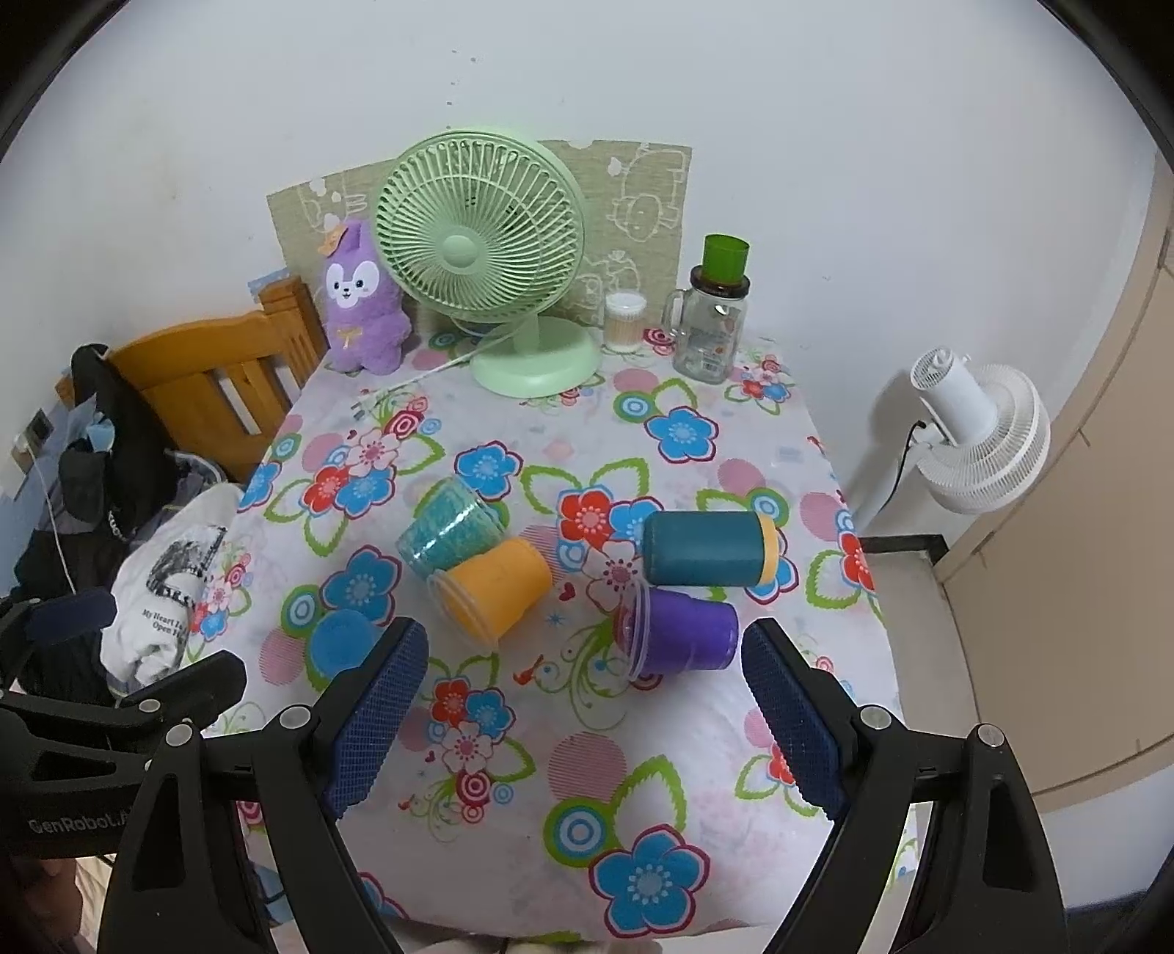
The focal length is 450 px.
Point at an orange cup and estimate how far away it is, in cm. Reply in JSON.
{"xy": [486, 591], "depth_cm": 31.7}
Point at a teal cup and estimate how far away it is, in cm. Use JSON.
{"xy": [454, 528], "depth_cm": 35.6}
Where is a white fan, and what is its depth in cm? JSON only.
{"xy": [963, 481], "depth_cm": 53.5}
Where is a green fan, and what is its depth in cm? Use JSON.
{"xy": [478, 216], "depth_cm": 32.4}
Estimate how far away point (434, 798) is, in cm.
27.5
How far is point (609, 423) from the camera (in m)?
0.513
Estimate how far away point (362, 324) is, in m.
0.524
